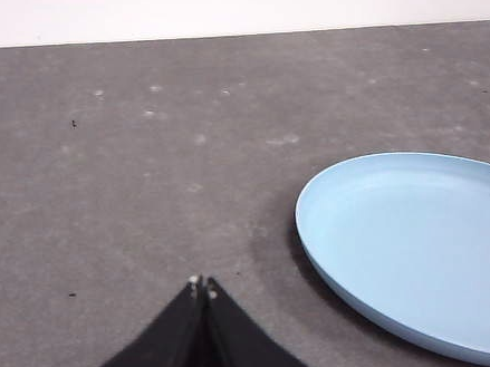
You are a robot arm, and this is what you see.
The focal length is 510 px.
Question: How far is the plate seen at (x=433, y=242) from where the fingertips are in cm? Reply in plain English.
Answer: From the fingertips, the distance to the plate seen at (x=433, y=242) comes to 25.9 centimetres.

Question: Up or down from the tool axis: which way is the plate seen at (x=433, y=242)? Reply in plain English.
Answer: In the gripper's frame, pointing straight at the plate seen at (x=433, y=242) requires the gripper to move down.

